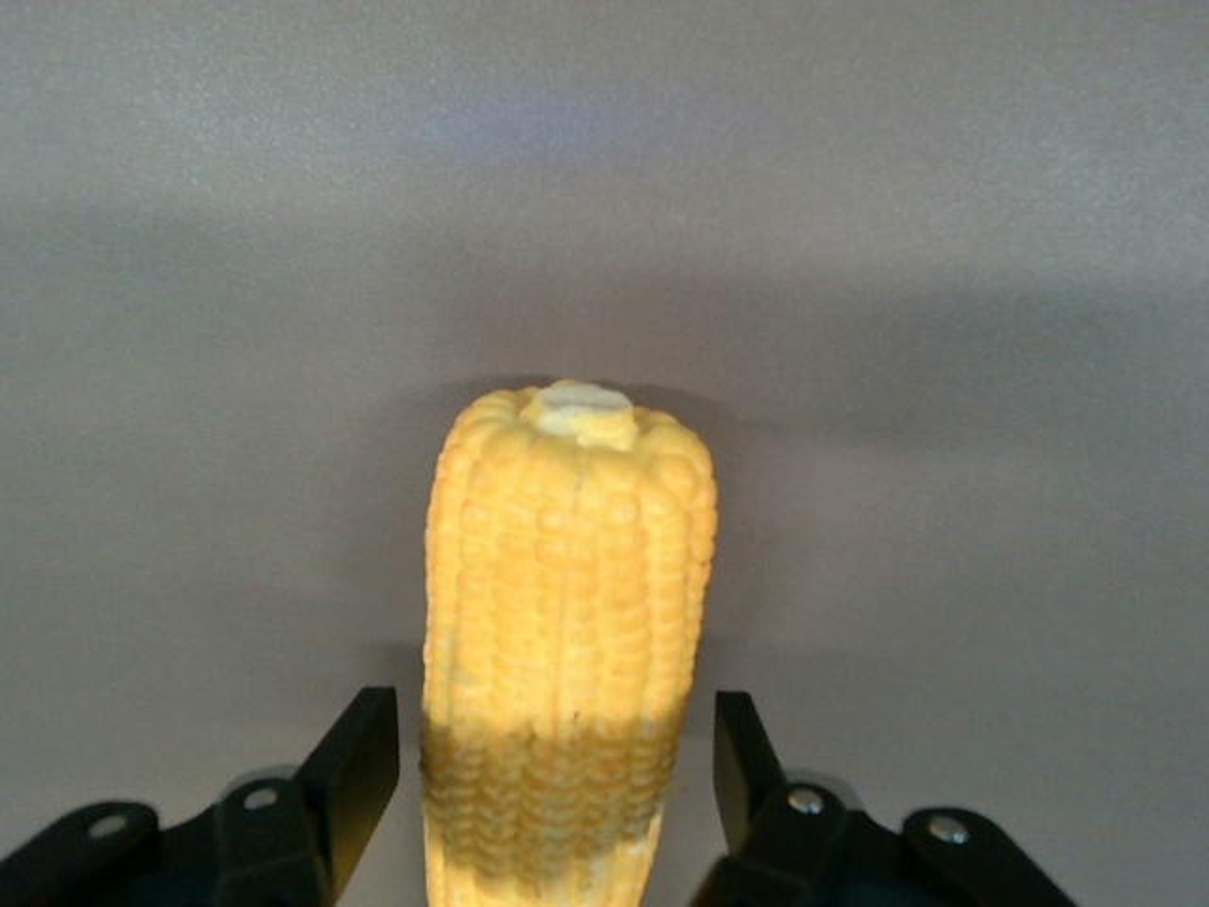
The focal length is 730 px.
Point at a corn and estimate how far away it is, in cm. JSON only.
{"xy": [569, 539], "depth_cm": 11.3}
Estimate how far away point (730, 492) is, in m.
0.15
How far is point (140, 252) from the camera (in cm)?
14.3
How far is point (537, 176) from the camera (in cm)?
13.6
